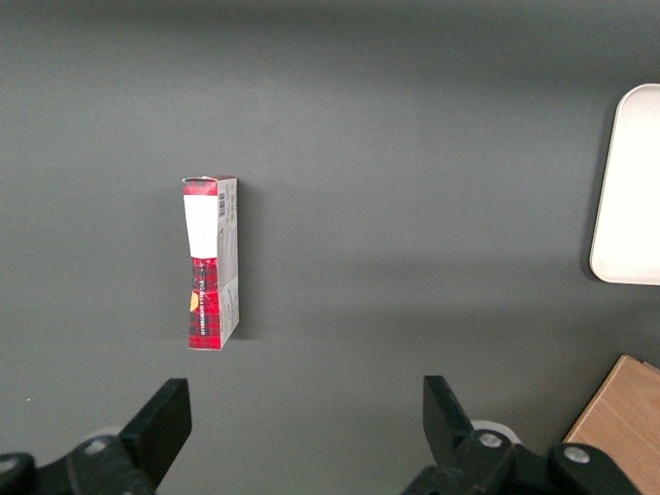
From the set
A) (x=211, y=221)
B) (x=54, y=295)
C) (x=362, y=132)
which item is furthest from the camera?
(x=54, y=295)

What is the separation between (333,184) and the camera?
528mm

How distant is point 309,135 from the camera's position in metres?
0.514

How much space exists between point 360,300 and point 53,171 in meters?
0.441

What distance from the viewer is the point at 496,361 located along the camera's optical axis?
57.9 centimetres

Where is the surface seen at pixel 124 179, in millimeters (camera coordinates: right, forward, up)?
(-273, 521, 96)

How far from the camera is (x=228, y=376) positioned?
22.79 inches

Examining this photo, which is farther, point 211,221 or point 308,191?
point 308,191

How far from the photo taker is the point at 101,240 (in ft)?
1.762

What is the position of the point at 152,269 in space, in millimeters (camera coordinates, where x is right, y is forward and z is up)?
(-248, 548, -23)

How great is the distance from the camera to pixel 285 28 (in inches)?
19.23

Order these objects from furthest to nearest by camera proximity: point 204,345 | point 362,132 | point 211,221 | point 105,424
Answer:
1. point 105,424
2. point 362,132
3. point 204,345
4. point 211,221

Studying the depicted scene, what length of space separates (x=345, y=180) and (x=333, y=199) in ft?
0.096

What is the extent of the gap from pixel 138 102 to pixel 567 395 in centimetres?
72.3

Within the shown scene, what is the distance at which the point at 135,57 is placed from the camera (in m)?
0.493

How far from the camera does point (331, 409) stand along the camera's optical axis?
0.591m

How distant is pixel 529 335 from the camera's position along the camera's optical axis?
0.571 m

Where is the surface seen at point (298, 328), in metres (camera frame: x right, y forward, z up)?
(-0.049, 0.566, -0.107)

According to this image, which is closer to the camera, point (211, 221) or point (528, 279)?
point (211, 221)

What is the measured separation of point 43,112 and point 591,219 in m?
0.731

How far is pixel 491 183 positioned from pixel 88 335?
1.955 ft

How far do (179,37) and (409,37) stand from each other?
0.930 feet

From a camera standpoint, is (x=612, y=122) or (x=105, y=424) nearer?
(x=612, y=122)
